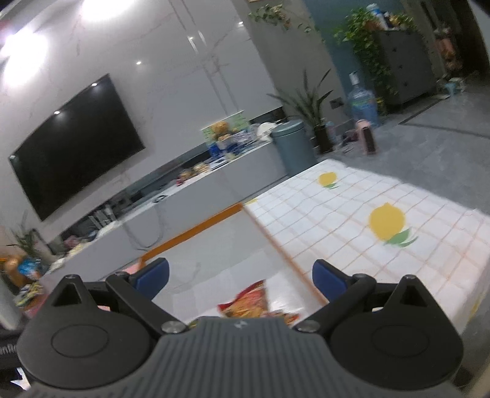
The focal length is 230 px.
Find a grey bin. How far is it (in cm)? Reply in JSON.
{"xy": [296, 152], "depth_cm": 149.3}
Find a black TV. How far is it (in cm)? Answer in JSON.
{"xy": [82, 141], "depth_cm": 138.0}
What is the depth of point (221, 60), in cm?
157.9
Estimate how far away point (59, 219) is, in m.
1.567
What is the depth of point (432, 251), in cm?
24.4
